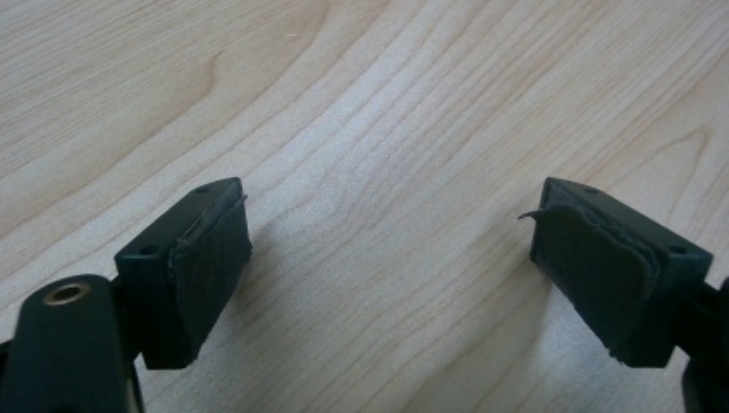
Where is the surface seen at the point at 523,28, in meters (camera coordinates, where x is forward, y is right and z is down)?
(0.145, 0.062, -0.070)

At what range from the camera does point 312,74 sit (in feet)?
0.44

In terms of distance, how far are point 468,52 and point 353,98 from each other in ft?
0.16

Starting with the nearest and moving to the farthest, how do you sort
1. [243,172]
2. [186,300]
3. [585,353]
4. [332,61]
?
[186,300] < [585,353] < [243,172] < [332,61]

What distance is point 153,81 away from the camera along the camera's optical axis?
131 mm

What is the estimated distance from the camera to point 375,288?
0.10 m

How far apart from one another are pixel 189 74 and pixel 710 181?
0.580ft

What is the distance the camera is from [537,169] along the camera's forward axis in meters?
0.12

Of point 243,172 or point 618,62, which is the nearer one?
point 243,172

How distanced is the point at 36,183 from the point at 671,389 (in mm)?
185

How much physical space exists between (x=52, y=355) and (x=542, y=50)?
0.535 feet

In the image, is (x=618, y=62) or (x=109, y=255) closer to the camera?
(x=109, y=255)

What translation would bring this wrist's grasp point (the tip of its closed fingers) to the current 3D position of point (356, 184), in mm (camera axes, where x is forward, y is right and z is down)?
(3, -12, -9)

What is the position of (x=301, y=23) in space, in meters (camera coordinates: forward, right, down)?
(0.145, -0.025, -0.071)

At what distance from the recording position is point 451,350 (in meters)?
0.10

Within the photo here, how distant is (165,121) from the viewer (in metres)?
0.12

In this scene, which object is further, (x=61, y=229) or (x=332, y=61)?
(x=332, y=61)

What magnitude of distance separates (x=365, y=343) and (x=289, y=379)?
0.02m

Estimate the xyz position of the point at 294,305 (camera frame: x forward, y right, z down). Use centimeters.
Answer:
(10.0, -1.9, 2.6)

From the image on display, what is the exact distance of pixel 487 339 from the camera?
97mm

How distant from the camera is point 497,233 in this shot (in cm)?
10.9

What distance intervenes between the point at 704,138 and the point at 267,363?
6.07 inches

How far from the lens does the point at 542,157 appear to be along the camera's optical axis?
0.394 ft

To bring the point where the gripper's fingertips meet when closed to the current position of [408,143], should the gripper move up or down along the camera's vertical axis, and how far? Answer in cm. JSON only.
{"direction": "up", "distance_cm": 2.2}

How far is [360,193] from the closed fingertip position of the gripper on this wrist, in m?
0.01

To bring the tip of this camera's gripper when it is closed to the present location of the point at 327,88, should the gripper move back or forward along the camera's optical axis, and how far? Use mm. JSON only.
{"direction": "forward", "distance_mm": 20}

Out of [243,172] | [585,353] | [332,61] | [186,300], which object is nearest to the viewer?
[186,300]
